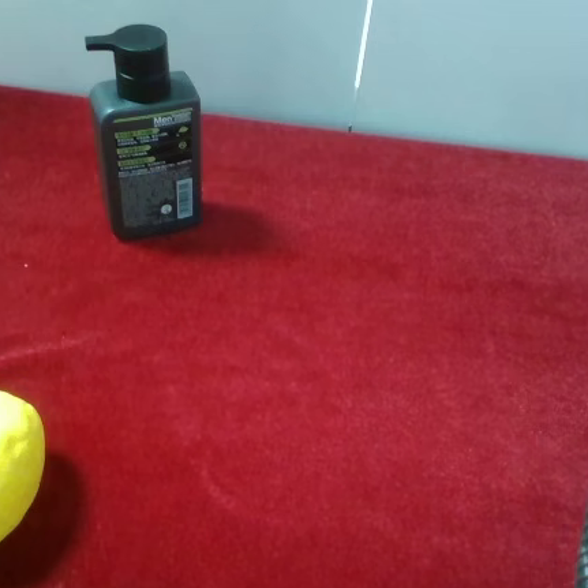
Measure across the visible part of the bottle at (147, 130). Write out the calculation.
Real size ≈ 6.4 cm
Edges: (96, 136), (199, 124)
Size in pixels = √((199 − 96)² + (136 − 124)²) = 104 px
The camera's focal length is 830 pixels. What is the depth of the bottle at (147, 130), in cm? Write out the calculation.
Depth = focal length × real size ÷ size in pixels = 830 × 6.4 ÷ 104 = 51.1 cm
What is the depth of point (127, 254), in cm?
55.2
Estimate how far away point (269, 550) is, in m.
0.408
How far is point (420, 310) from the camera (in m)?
0.528
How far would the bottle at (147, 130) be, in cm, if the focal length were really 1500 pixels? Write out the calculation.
Depth = focal length × real size ÷ size in pixels = 1500 × 6.4 ÷ 104 = 92.3 cm
